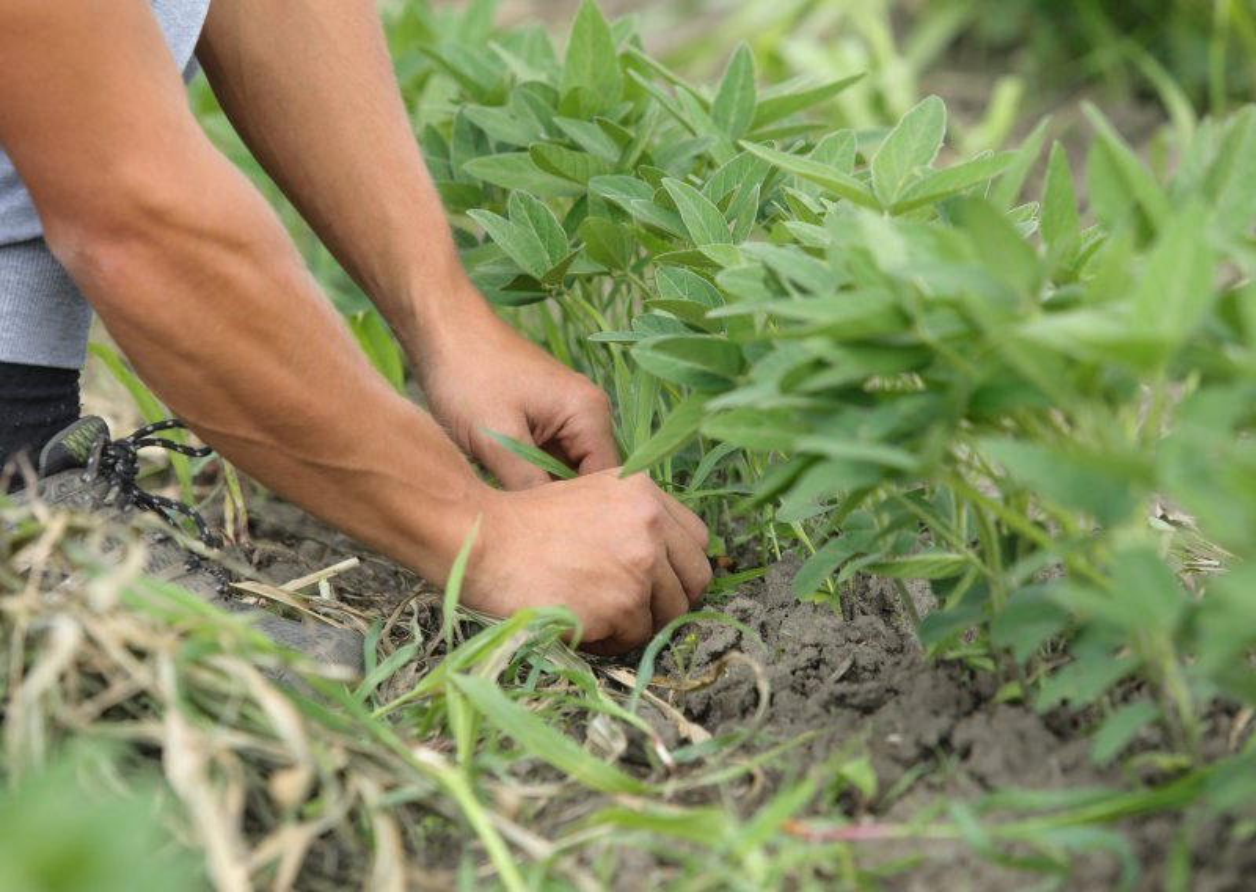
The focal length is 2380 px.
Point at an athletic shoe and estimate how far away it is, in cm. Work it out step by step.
Pixel: (118, 498)
Edges: (52, 438), (360, 671)
Span in the image = sqrt((360 - 52)^2 + (671 - 438)^2) = 386 px
True span: about 20.0 cm
Distance from the camera = focal length * true span / span in the image = 2380 * 20.0 / 386 = 123.3 cm
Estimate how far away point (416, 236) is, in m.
1.341
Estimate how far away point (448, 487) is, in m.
1.168
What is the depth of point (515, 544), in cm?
118.3
